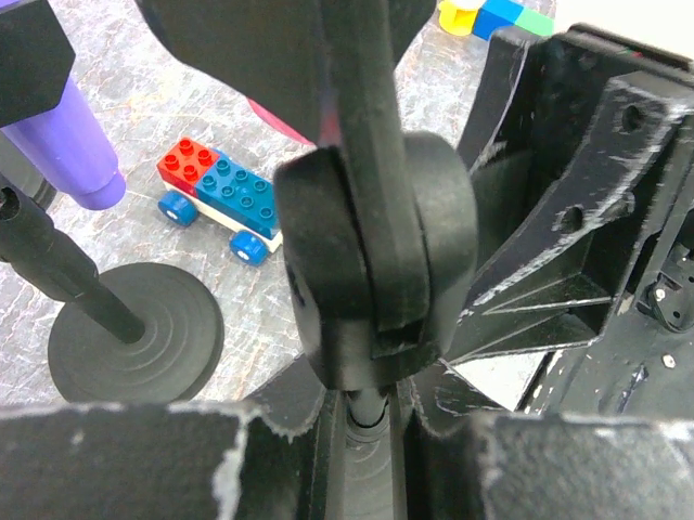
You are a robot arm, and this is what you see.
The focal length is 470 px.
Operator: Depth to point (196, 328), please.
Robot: 32.2cm
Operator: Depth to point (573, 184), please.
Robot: 13.9cm
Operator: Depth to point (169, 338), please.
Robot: 31.5cm
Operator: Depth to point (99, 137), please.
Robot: 20.9cm
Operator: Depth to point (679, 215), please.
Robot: 14.8cm
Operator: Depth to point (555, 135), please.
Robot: 16.4cm
